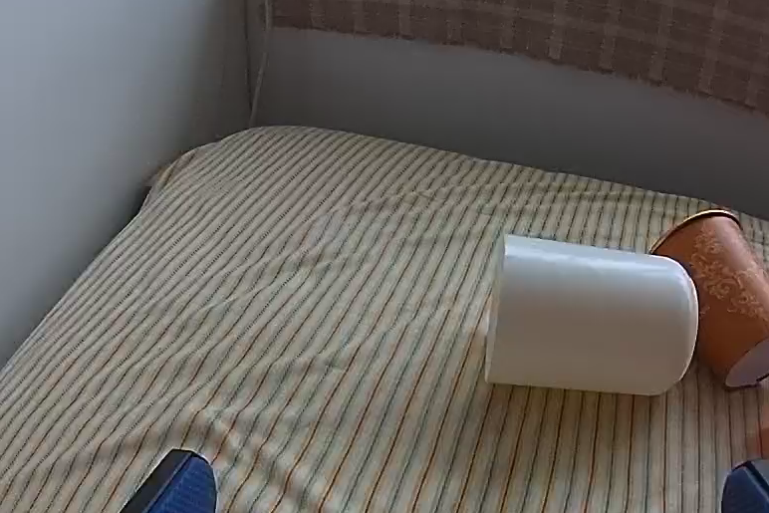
If a robot wrongly reported which side of the orange cup at (x=745, y=319) the white cup at (x=596, y=319) is on, what did it report, left or right?

right

If the white cup at (x=596, y=319) were pushed a little toward the right edge of the frame, would it get farther from the centre?

yes

